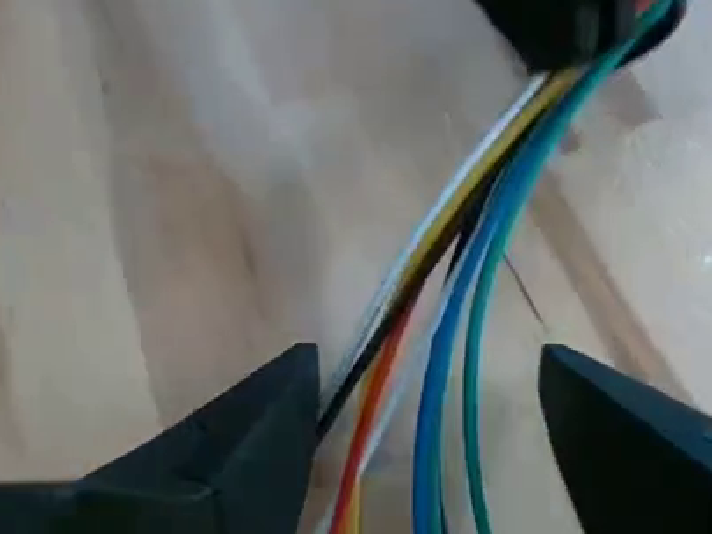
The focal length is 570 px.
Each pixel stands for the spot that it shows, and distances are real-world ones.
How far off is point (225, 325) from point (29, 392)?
0.140ft

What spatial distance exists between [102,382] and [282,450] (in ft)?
0.202

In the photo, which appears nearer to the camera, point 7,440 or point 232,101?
point 7,440

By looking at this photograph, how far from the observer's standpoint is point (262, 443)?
0.069 metres

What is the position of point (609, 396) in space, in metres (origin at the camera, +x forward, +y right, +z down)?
(0.079, 0.036, 0.018)

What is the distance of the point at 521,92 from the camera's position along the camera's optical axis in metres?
0.139

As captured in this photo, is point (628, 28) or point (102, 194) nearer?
point (628, 28)

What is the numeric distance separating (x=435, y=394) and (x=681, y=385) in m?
0.051

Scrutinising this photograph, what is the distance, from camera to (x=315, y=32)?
0.496ft

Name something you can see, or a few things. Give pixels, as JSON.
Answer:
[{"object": "cables", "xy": [433, 359]}]

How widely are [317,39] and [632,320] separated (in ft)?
0.340

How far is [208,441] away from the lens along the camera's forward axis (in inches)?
2.63

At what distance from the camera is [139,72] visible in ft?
0.496

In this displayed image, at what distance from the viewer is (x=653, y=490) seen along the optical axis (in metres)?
0.069

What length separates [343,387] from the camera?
112 mm

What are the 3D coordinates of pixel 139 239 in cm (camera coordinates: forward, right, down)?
(13.3, -4.9, -0.6)

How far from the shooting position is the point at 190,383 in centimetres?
11.9
